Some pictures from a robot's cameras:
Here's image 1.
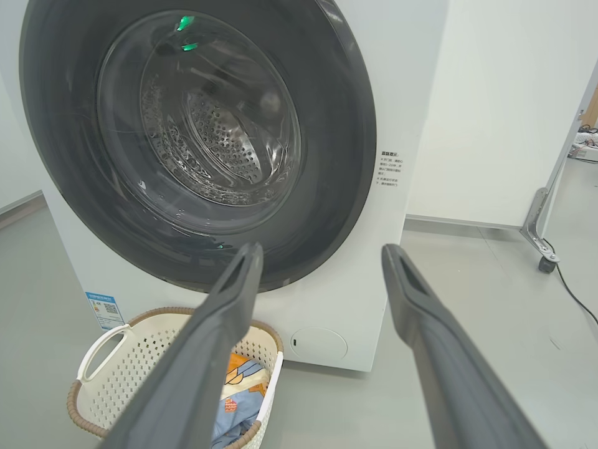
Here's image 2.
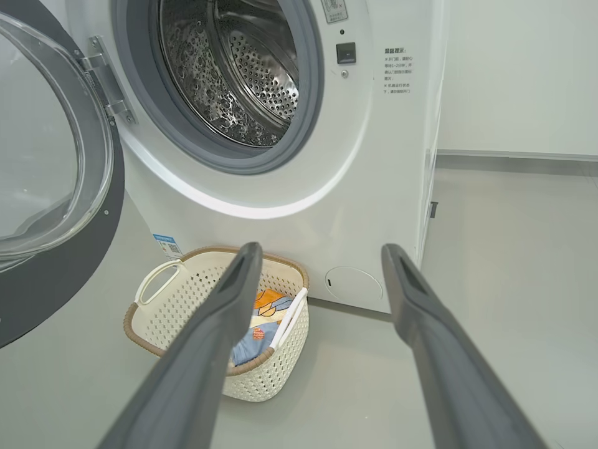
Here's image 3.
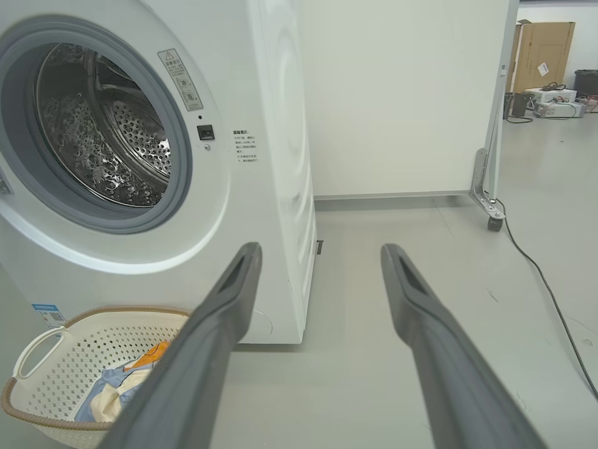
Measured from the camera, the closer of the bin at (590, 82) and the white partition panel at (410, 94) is the white partition panel.
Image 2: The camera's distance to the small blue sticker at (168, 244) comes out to 694 mm.
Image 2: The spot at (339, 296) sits 572 mm from the camera.
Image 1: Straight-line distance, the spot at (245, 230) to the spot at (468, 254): 852 mm.
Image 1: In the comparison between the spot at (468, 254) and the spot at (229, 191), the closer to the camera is the spot at (229, 191).
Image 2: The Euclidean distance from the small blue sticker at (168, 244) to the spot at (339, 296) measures 400 mm.
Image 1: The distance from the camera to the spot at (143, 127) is 455 mm.
